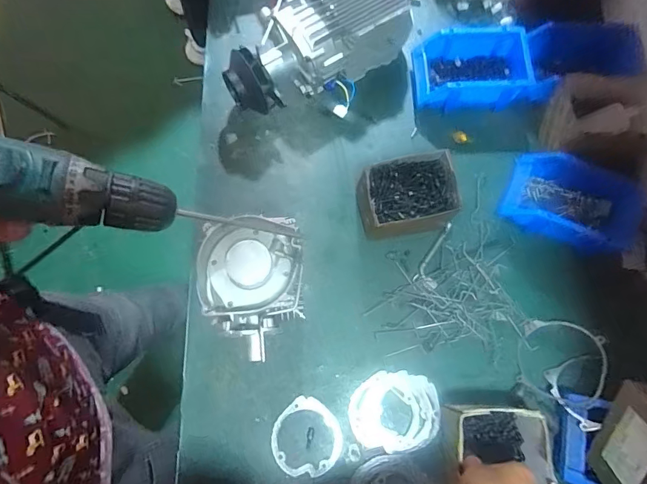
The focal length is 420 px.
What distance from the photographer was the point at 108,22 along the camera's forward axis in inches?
70.40

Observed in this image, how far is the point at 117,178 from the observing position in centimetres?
30.0

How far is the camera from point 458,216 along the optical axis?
699 mm

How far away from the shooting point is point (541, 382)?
625mm

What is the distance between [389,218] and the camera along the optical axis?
2.005ft

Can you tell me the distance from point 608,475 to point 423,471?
0.224m

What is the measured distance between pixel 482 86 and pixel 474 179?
157mm

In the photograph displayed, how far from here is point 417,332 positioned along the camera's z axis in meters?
0.651

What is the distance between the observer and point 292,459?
60.8 centimetres

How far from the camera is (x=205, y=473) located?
607mm

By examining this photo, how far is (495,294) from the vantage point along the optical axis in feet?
2.166

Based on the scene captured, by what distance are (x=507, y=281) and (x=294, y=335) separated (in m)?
0.347

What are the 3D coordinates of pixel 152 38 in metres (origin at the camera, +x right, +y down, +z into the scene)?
(-0.708, -0.843, 1.743)

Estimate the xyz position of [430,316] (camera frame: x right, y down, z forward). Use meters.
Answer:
(0.166, 0.116, 0.653)

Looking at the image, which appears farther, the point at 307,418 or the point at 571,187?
the point at 571,187

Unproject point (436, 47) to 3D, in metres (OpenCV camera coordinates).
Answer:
(0.200, -0.344, 0.745)

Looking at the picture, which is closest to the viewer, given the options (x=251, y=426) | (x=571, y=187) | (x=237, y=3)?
(x=251, y=426)

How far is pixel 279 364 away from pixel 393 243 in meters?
0.265

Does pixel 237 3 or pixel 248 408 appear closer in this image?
pixel 248 408

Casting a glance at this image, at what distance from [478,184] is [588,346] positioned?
0.298 metres

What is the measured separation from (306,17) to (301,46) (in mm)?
47

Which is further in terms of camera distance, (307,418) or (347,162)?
(347,162)

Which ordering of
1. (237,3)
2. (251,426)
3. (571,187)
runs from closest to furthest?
1. (251,426)
2. (571,187)
3. (237,3)
